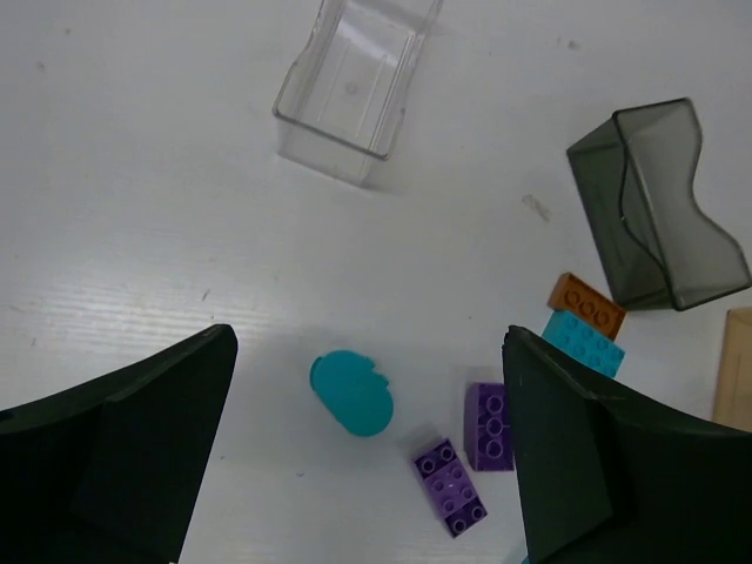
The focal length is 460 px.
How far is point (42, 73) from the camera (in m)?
0.318
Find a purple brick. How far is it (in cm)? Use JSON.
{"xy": [489, 451], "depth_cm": 33.8}
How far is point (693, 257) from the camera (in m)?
0.353
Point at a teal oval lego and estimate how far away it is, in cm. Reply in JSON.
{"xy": [354, 393], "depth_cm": 30.7}
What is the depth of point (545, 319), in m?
0.383
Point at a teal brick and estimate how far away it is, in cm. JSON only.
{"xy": [568, 331], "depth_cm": 36.5}
